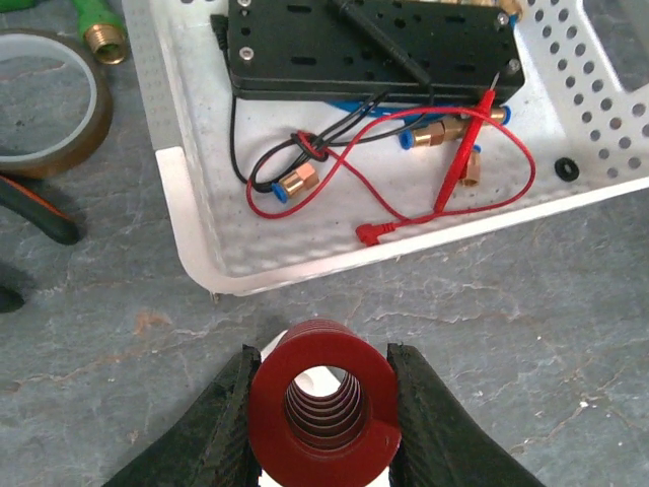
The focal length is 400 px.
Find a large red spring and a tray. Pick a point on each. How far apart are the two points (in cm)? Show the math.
Large red spring: pixel (337, 440), depth ≈ 8.5 cm
Tray: pixel (573, 109), depth ≈ 29.0 cm
Difference in the image plane ≈ 23.0 cm
Depth difference = 29.0 - 8.5 = 20.5 cm
Total distance = √(difference in the image plane² + depth difference²) = √(23.0² + 20.5²) = 30.8 cm
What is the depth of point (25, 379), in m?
0.209
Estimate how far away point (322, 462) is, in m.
0.078
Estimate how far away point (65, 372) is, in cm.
21.3
